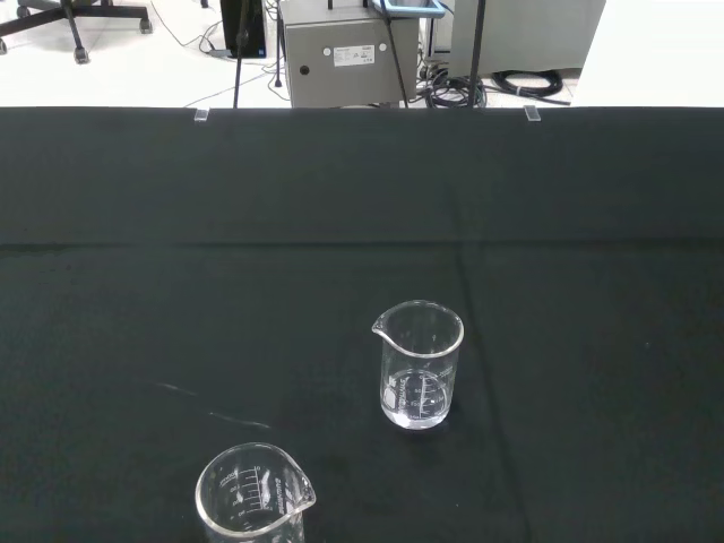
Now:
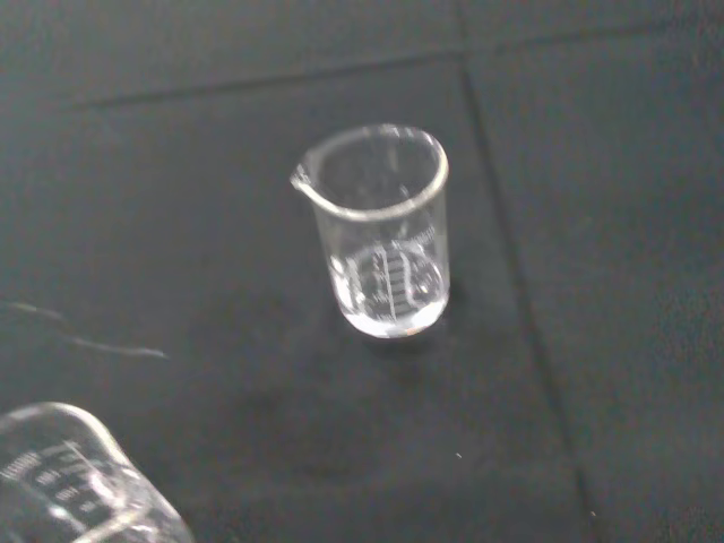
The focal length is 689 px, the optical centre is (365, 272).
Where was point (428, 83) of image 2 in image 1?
[435, 260]
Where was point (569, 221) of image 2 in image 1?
[526, 368]
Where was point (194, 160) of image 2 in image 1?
[274, 292]
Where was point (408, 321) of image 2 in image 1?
[427, 420]
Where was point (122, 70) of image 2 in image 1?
[216, 217]
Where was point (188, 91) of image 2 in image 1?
[266, 240]
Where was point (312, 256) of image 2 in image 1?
[362, 370]
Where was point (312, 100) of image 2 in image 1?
[356, 260]
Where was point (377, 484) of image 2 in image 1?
[407, 519]
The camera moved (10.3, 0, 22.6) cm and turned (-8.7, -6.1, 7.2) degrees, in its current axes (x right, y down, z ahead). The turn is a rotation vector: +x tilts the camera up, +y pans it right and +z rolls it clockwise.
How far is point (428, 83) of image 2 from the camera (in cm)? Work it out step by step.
In image 1: (435, 260)
Lens distortion: small
Without the rotation = (435, 260) rotated by (8.7, 6.1, -7.2) degrees = (503, 140)
Parallax in x = 503 - 428 = 75 px
Pixels from centre = 503 - 365 = 138 px
Depth = (focal length * move right - pixels from centre * move ahead) / parallax = (689 * 10.3 - 138 * 22.6) / 75 = (7096.7 - 3118.8) / 75 = 3977.9 / 75 = 53.0 cm
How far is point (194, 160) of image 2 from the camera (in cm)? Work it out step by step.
In image 1: (274, 292)
Lens distortion: small
Without the rotation = (274, 292) rotated by (8.7, 6.1, -7.2) degrees = (344, 194)
Parallax in x = 344 - 194 = 150 px
Pixels from centre = 344 - 365 = -21 px
Depth = (focal length * move right - pixels from centre * move ahead) / parallax = (689 * 10.3 - (-21) * 22.6) / 150 = (7096.7 - (-474.6)) / 150 = 7571.3 / 150 = 50.5 cm
